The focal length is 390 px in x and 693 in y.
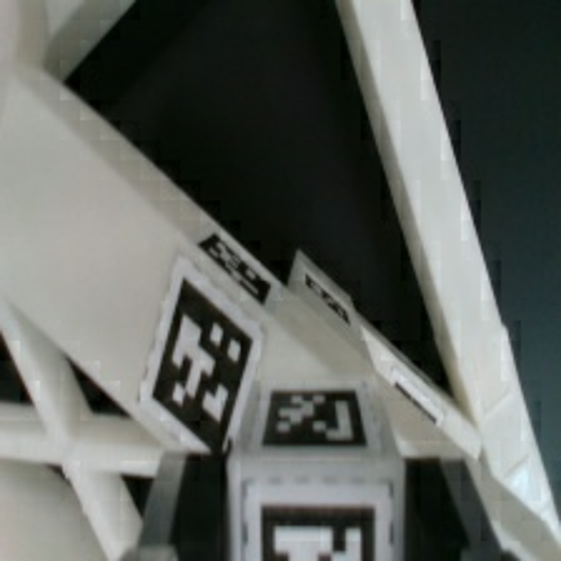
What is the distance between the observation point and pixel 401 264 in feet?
0.652

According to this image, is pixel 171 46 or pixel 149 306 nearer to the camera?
pixel 149 306

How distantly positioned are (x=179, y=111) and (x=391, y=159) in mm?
101

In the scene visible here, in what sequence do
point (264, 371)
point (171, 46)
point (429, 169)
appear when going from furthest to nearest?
point (171, 46) > point (429, 169) > point (264, 371)

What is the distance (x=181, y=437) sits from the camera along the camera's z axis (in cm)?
11.6

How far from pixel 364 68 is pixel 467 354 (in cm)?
8.2

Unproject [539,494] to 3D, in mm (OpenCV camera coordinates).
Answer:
(115, 56, 179)

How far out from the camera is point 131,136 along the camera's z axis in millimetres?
193

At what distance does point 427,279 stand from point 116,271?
0.130 meters

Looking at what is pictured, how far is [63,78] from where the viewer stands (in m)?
0.187

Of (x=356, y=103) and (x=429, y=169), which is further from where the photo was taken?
(x=356, y=103)

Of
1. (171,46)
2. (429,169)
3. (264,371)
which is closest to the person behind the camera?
(264,371)

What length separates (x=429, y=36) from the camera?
0.614ft

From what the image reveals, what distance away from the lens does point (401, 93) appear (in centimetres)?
16.1

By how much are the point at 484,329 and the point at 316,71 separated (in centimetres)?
10.0

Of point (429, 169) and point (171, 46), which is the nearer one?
point (429, 169)

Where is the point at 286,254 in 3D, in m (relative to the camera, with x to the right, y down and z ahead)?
(0.001, -0.006, 0.198)

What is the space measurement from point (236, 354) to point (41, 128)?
6.6cm

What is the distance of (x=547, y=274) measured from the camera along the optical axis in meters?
0.198

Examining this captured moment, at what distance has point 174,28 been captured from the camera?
18.7 centimetres

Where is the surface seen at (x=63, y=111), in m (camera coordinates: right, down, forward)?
(-0.064, -0.027, 0.115)

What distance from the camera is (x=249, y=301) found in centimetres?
11.2

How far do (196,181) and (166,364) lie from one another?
3.52 inches
